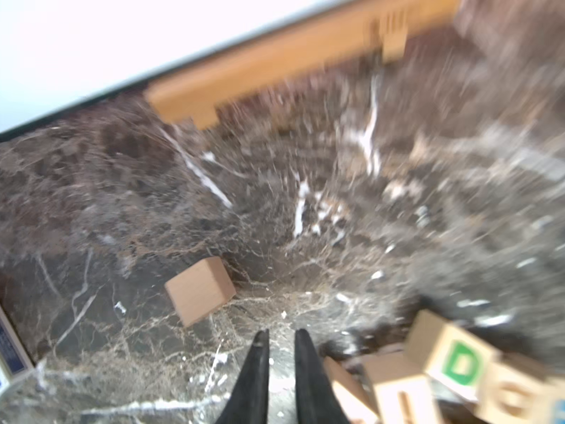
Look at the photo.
1. Of point (469,99) and point (173,284), which is a longer way from the camera?
point (469,99)
2. How far from the camera would you say point (485,208) is in inches? Number only.
6.8
3. Need depth of point (263,226) from the camera. Use inches. Number only.
7.1
4. Is the separation between point (425,186) and the camera under 3 inches?
No.
5. How much distance separates the camera from point (140,234) in inches? Number only.
7.2
6. What is the distance between the camera and point (361,53) in inches? Number only.
7.5
7. Tell me how far it is between point (263,226) and point (173,284). Use inches. Number only.
2.8
